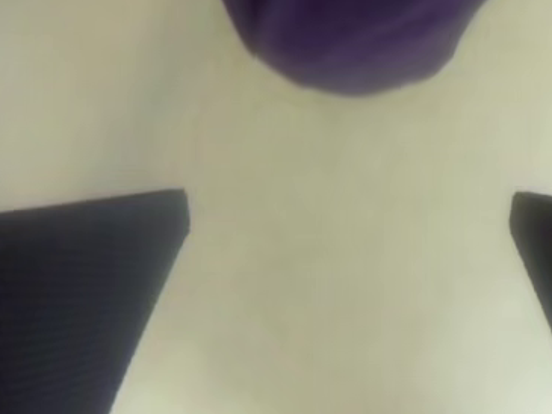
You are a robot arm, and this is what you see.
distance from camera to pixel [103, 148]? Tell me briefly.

28.5 centimetres from the camera.

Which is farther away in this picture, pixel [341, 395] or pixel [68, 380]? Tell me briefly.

Pixel [341, 395] is further.

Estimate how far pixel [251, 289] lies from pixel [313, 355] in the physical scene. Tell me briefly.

That's roughly 4.4 centimetres.

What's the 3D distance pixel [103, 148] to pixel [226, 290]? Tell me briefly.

That's roughly 10.6 centimetres.

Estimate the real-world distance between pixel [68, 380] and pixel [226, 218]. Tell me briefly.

Around 18.1 centimetres.

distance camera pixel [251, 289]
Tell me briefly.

I'd estimate 25.5 centimetres.

